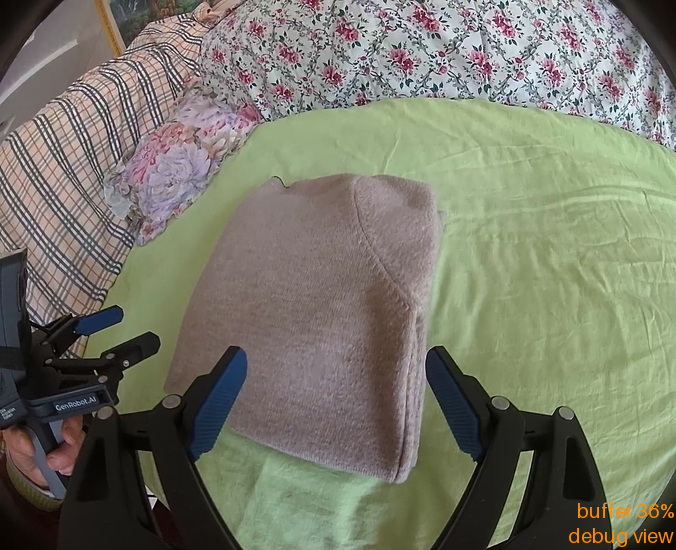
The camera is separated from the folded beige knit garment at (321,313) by 189 mm.
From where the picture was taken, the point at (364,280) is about 195 mm away.
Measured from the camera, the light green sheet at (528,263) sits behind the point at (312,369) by 34 mm.
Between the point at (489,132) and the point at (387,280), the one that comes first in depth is the point at (387,280).
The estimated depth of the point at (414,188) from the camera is 256 mm.
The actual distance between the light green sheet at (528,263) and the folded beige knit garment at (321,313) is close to 209 mm.
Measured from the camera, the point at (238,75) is 474 mm away.
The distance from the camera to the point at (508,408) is 65 mm.
